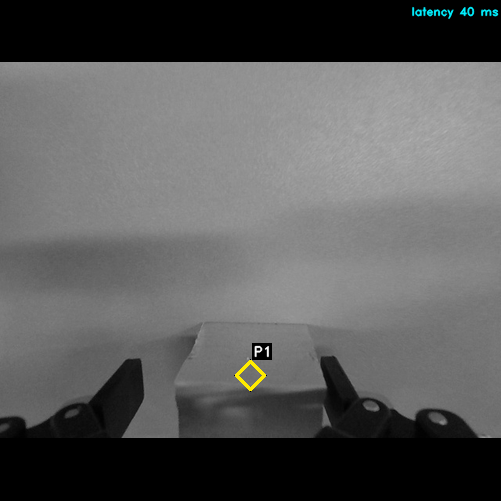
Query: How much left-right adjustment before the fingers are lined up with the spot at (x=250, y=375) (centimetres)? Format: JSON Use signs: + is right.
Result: {"right_cm": 1.0}
